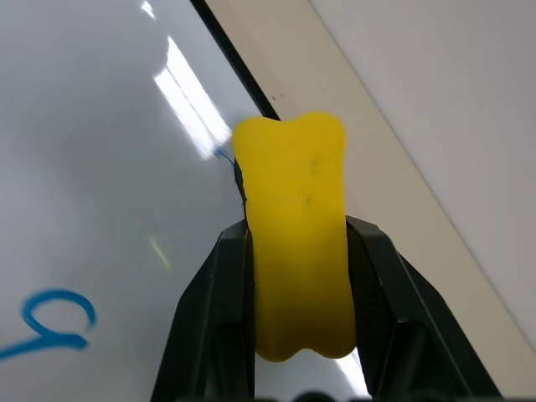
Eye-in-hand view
* **the eraser grasp width:** 2.4 cm.
* **camera range to the eraser:** 9.2 cm.
* **est. length of the eraser:** 6.1 cm.
